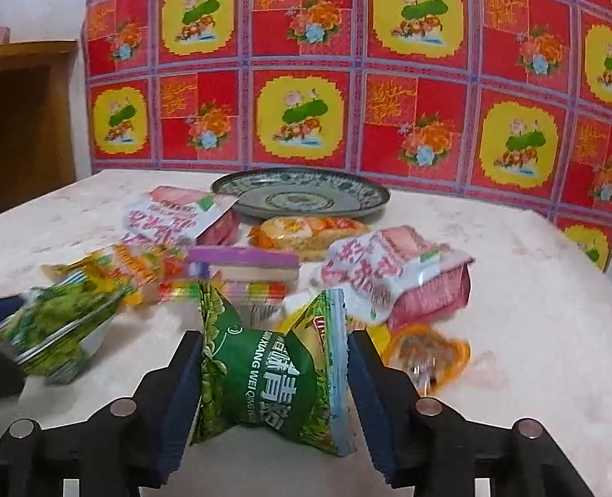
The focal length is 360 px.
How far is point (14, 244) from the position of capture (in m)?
0.24

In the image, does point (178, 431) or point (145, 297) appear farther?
point (145, 297)

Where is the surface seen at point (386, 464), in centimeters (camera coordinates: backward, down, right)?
(-6.8, 4.8, 1.9)

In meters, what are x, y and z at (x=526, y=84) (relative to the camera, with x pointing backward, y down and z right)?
(-0.352, -0.203, 0.282)

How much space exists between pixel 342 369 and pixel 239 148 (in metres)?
0.42

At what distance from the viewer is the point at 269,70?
1.371ft

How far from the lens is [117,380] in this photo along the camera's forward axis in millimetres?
131

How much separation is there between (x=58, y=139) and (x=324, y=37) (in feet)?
1.54

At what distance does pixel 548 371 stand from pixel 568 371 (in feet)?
0.04

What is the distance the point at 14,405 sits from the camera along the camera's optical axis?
10.3 centimetres

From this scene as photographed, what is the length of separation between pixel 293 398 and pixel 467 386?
0.284 feet

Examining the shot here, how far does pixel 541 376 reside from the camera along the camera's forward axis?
0.14 metres

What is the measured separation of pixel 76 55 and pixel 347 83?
45.6 centimetres

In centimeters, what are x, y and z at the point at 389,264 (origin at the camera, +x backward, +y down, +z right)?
(-17.4, 0.8, 4.1)

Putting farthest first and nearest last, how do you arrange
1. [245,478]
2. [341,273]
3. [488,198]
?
[488,198], [341,273], [245,478]

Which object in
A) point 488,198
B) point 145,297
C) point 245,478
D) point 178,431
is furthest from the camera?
point 488,198

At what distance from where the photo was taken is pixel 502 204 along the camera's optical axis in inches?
16.68

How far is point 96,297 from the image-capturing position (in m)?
0.13

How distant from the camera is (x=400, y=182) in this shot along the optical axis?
445 millimetres

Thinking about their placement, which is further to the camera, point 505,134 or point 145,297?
point 505,134

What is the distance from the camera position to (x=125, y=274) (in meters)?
0.16

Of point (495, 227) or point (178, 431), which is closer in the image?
point (178, 431)

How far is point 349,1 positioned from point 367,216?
0.28 meters
